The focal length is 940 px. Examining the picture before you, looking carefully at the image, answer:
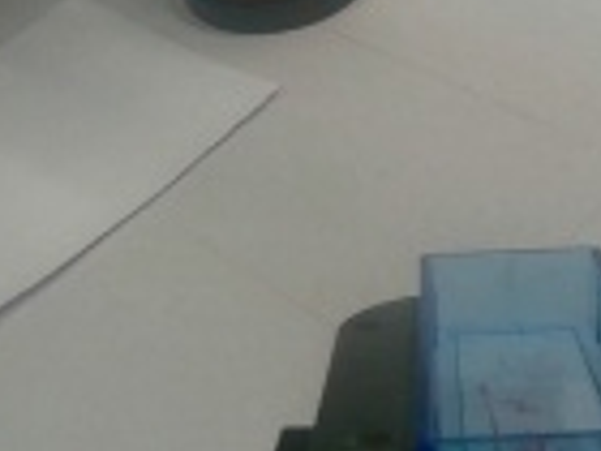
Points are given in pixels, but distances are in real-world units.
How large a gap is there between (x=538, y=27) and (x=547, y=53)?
0.046 feet

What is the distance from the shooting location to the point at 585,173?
10.03 inches

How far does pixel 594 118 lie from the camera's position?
0.269 meters

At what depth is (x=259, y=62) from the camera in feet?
1.040

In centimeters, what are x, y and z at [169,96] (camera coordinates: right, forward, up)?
(-4.0, 31.2, 4.0)

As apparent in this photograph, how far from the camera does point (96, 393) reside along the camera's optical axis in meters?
0.236

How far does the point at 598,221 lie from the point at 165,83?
14.9 cm

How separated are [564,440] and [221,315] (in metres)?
0.176

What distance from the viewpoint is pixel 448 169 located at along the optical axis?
0.266 metres

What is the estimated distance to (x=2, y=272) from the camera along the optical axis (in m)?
0.271

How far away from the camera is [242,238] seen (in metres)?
0.263

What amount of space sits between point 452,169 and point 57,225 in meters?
0.114

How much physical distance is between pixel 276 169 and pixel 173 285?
0.159ft

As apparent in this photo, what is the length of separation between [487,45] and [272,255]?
0.343 feet

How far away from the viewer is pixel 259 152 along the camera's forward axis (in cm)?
28.6

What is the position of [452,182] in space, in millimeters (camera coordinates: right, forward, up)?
(43, 262, 12)

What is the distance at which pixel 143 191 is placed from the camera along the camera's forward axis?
11.15 inches

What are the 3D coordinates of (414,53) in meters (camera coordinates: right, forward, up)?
(0.038, 0.305, 0.055)
